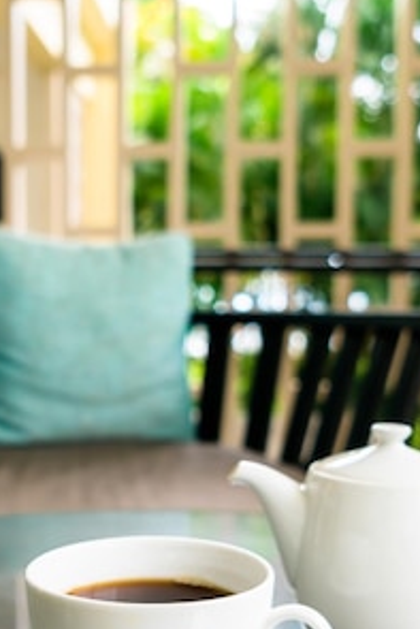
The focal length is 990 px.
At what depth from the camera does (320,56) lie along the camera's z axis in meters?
3.31

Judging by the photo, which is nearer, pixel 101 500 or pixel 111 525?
pixel 111 525

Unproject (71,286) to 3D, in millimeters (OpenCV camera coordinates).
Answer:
(-239, -47, 1696)

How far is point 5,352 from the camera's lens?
1.64 metres

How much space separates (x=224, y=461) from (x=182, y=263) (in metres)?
0.43

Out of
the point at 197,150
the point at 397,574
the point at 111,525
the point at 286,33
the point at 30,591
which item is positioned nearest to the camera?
the point at 30,591

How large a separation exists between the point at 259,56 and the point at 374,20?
2.19 feet

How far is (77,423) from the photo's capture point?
5.37 ft

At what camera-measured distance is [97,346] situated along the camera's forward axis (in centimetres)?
166

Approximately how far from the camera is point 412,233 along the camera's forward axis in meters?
3.10

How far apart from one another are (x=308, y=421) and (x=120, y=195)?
1.81m

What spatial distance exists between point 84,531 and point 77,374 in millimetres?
803

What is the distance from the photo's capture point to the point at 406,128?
311cm

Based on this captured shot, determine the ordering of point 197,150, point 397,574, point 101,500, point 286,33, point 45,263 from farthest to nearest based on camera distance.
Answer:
point 197,150 > point 286,33 > point 45,263 > point 101,500 > point 397,574

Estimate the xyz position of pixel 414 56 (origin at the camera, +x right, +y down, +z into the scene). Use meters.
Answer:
(0.62, -0.78, 3.11)

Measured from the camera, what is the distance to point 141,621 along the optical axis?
370 millimetres

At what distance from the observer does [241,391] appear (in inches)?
175

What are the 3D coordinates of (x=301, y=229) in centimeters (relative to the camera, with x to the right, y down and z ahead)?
(29, -27, 317)

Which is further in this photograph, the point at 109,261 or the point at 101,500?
the point at 109,261

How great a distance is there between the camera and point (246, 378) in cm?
431

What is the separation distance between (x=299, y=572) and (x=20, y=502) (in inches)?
30.3

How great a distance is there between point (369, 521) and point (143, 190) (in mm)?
5052

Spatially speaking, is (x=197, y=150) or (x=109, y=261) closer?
(x=109, y=261)
